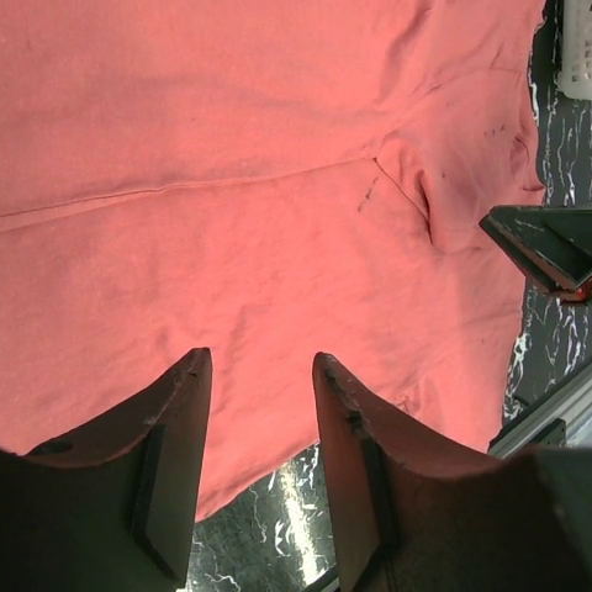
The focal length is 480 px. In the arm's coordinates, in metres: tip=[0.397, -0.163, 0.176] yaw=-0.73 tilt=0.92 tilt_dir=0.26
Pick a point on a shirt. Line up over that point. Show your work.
Shirt: at (180, 186)
Where the gripper would land: (104, 302)
Error right in the picture ≈ 0.046 m
Error up in the picture ≈ 0.068 m
Picture right, in the arm's axes = (cos(yaw), sin(yaw)) = (cos(-0.73), sin(-0.73)) = (0.745, -0.667)
Picture up, in the arm's axes = (-sin(yaw), cos(yaw)) = (0.667, 0.745)
Move = error right * picture right + error up * picture up = 0.046 * (0.745, -0.667) + 0.068 * (0.667, 0.745) = (0.080, 0.020) m
Target = tip + move = (0.397, -0.163) + (0.080, 0.020) = (0.477, -0.143) m
Length of the move = sqrt(0.080^2 + 0.020^2) = 0.082 m
Lined up before moving (within 0.02 m)? 0.082 >= 0.02, so no
